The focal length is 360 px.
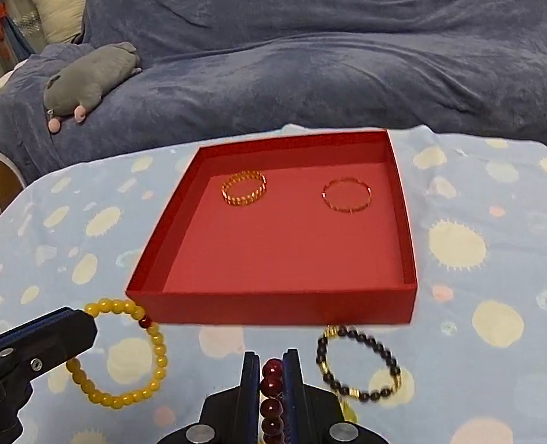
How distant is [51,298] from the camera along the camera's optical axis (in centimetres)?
38.1

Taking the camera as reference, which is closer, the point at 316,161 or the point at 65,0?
the point at 316,161

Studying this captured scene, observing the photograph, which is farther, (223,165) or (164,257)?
(223,165)

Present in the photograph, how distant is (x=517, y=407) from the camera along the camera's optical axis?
192 mm

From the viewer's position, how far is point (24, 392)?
9.4cm

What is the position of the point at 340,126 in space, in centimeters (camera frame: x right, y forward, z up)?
(17.5, 91.9, 25.6)

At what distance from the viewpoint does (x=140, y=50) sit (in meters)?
1.389

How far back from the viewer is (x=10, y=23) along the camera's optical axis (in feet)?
4.075

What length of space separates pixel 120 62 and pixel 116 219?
1.041 metres

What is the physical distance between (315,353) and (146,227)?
0.914 ft

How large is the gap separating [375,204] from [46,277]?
0.429 m

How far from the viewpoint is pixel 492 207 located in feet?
1.141

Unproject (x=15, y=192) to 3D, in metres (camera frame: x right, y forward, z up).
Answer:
(-0.976, 1.120, 0.150)

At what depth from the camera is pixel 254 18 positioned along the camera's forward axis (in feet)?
3.880

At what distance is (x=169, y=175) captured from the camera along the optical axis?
20.93 inches

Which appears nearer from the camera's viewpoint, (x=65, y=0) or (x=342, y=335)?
(x=342, y=335)

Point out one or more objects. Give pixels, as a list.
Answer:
- dark red bead bracelet [273,411]

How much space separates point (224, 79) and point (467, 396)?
995 millimetres
